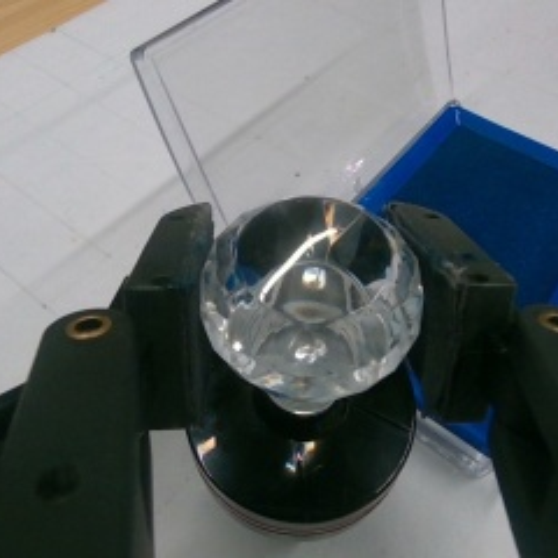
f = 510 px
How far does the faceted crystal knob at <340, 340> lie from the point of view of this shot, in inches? 3.4in
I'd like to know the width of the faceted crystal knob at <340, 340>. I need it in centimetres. 4.1cm
